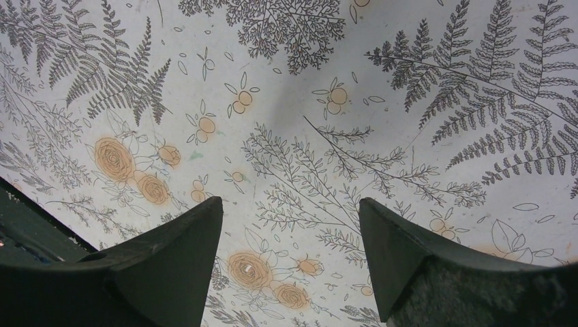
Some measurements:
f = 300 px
> What's the distance from my viewpoint to pixel (110, 106)?
around 22.6 cm
> Find the depth of pixel (15, 236).
around 32.3 cm
> Depth to pixel (435, 157), please.
around 17.7 cm
> So how far away from us is pixel (536, 21) in this picture?
around 14.1 cm
> Pixel (481, 32) — depth?
around 14.8 cm
> Depth reading at pixel (437, 157)?
around 17.6 cm
